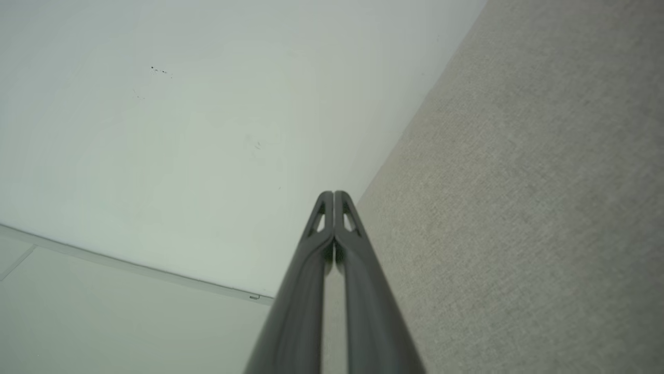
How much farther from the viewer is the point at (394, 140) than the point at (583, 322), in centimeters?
51.1 centimetres
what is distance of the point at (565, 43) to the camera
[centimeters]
18.1 centimetres
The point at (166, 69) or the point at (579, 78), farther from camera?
The point at (166, 69)
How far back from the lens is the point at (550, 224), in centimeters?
15.1 centimetres
